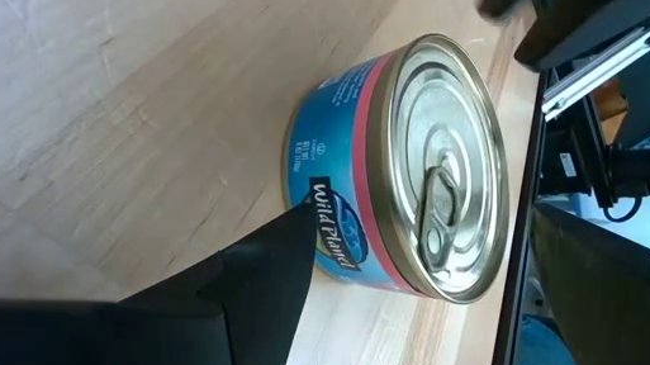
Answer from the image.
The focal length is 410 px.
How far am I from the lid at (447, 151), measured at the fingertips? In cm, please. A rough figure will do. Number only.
3
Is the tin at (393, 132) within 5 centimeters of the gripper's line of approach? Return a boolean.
True
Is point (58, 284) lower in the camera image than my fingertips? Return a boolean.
True
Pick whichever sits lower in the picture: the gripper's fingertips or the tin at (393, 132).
The gripper's fingertips
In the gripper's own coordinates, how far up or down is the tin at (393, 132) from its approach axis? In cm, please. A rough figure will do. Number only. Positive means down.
-2
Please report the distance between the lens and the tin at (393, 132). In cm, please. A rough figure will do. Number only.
11
